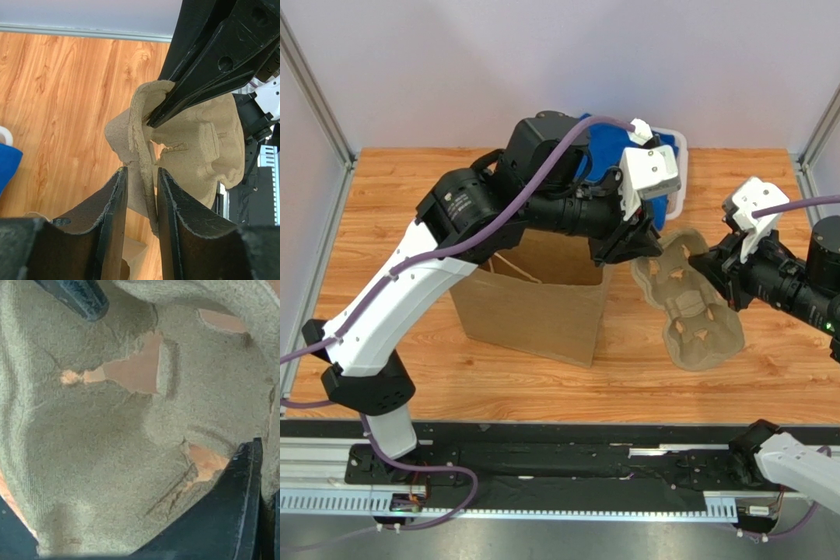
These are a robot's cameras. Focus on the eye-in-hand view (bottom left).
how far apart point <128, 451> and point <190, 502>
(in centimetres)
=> 2.7 centimetres
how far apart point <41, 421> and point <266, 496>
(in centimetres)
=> 8.2 centimetres
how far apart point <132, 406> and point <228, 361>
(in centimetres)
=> 3.7 centimetres
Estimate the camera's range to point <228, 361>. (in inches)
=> 6.1 inches
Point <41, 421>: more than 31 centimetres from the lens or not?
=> nope
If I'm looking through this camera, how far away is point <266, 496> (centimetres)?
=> 10.4 centimetres
